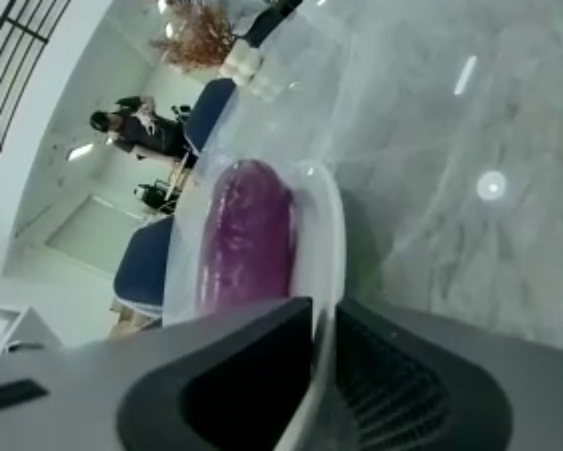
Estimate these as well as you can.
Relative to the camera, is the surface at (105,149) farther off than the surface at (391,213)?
yes
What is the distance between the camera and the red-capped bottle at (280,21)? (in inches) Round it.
not found
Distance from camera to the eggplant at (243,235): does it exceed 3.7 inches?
yes
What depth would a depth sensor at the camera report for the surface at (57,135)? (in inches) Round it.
152 inches
